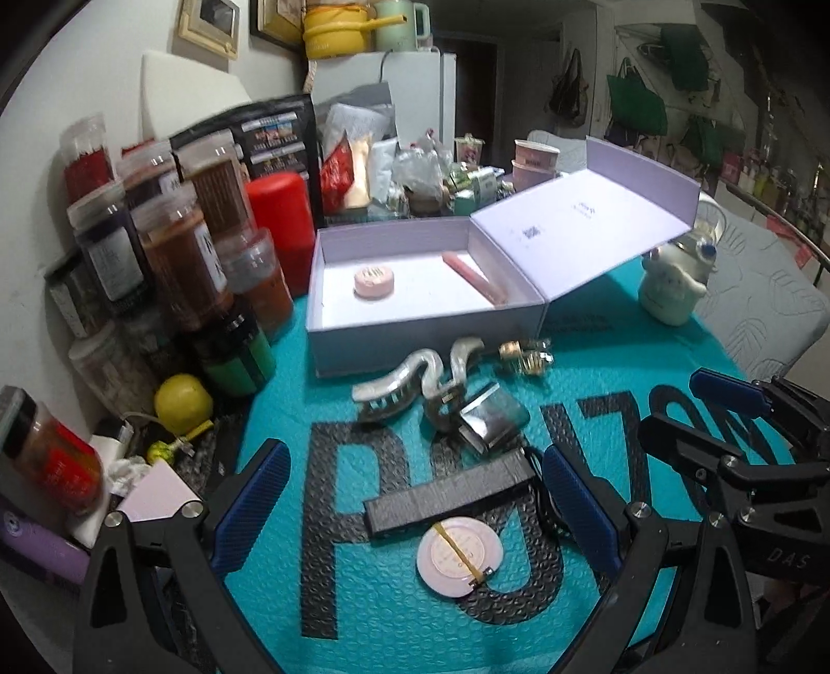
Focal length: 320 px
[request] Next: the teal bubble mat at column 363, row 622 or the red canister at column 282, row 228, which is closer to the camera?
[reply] Going with the teal bubble mat.
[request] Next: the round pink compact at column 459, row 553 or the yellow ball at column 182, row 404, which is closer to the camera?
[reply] Going with the round pink compact.
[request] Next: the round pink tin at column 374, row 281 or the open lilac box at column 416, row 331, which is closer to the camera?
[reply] Going with the open lilac box.
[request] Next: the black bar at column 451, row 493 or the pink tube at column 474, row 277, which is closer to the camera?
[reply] Going with the black bar.
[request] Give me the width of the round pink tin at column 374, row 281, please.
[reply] Probably around 4.8 cm.
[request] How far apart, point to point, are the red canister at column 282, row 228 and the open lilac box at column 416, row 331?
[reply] Best guess: 20.6 cm.
